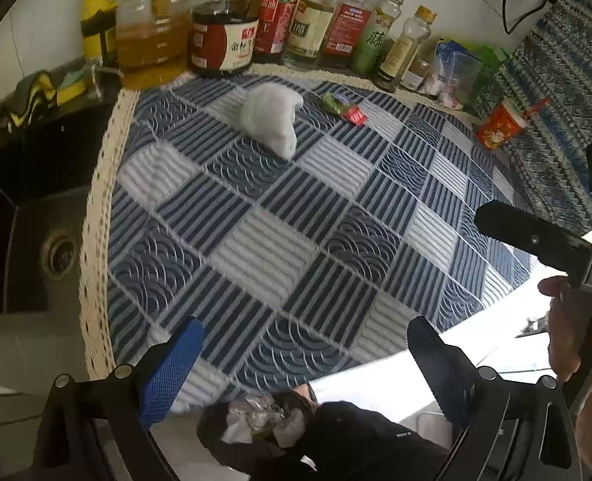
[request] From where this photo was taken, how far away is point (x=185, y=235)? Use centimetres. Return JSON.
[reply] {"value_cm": 22.2}
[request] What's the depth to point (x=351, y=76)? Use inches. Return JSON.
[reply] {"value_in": 16.1}
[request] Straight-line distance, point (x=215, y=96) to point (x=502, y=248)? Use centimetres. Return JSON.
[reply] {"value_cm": 51.9}
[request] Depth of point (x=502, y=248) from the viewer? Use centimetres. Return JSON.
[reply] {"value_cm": 33.5}
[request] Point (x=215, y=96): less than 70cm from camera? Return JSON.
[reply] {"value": true}
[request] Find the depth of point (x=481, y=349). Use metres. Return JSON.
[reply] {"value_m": 1.154}
